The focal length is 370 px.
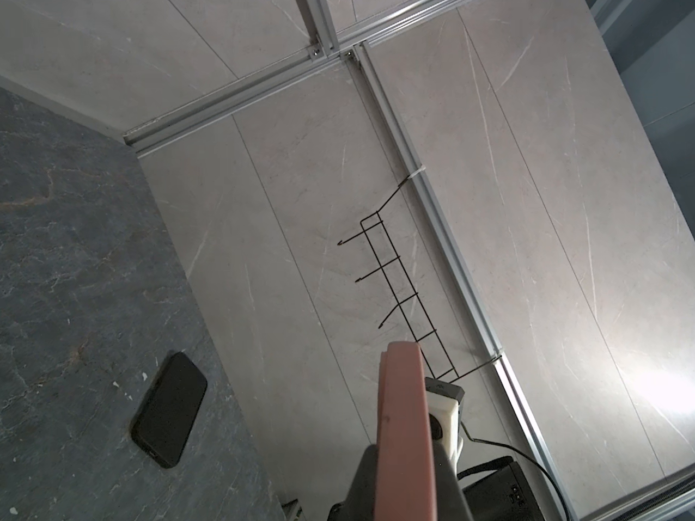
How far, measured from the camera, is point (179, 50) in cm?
63.8

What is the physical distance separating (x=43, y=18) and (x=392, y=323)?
643 mm

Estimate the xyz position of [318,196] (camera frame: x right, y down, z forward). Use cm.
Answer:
(-5.1, -12.2, 76.5)

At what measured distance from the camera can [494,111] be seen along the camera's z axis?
70.5 centimetres

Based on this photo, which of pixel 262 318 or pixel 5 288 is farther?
pixel 262 318

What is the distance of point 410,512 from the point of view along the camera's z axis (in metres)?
0.060

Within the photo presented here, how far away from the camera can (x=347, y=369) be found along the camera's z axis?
74.5 cm

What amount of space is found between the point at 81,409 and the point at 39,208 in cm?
23.3

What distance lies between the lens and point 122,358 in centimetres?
51.6

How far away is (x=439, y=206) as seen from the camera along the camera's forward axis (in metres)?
0.699

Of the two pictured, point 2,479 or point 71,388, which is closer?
point 2,479

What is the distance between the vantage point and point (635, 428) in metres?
0.638

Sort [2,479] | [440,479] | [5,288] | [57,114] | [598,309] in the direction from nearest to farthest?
[440,479] → [2,479] → [5,288] → [57,114] → [598,309]

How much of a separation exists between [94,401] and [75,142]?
369 millimetres

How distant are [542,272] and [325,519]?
63.3 centimetres

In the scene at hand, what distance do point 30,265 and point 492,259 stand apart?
675 millimetres

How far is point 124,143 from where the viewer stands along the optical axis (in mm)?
774

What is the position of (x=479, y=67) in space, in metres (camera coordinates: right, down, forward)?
(0.271, -0.368, 0.712)

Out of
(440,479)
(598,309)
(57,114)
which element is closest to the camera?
(440,479)

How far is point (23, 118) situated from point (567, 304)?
895 mm

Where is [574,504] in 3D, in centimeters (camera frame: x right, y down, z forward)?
(44.3, 44.6, 64.9)

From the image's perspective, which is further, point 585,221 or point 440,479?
point 585,221

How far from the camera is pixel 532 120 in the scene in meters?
0.692
